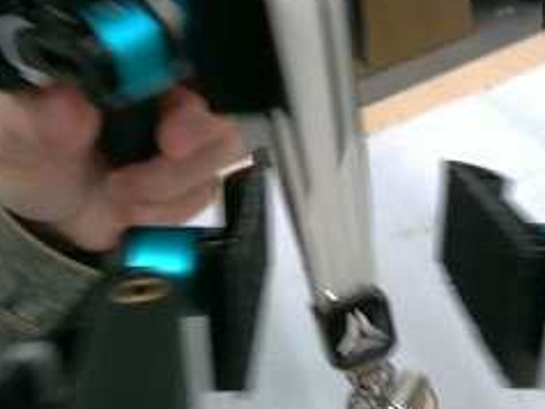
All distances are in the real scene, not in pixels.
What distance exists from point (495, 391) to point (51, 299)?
0.230m

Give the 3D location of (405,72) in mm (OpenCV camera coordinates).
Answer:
(521, -516, 1899)

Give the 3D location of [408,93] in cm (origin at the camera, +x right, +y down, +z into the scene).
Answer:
(15.5, -12.7, 55.5)

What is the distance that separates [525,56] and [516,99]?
0.119 metres

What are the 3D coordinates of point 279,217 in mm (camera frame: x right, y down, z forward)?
(7, 11, 439)

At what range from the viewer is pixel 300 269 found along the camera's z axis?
1.261ft

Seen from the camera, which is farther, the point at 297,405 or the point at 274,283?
the point at 274,283

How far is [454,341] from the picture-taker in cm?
29.5

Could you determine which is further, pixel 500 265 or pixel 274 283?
pixel 274 283

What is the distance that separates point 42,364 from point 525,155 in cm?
40.5

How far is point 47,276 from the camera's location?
0.765ft

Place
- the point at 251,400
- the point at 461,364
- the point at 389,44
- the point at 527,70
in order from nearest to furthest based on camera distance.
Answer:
the point at 461,364 < the point at 251,400 < the point at 527,70 < the point at 389,44

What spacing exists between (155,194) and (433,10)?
1959mm

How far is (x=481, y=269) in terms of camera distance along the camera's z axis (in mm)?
94

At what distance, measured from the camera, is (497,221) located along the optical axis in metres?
0.086

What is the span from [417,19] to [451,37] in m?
0.187

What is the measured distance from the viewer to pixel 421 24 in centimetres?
188.9

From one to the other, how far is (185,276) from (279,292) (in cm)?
30.2

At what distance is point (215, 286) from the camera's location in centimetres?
8.0

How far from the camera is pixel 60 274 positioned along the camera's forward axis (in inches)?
9.08

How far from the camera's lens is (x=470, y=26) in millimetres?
1950

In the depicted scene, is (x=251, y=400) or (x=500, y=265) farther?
(x=251, y=400)

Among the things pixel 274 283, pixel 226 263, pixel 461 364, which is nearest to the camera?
pixel 226 263
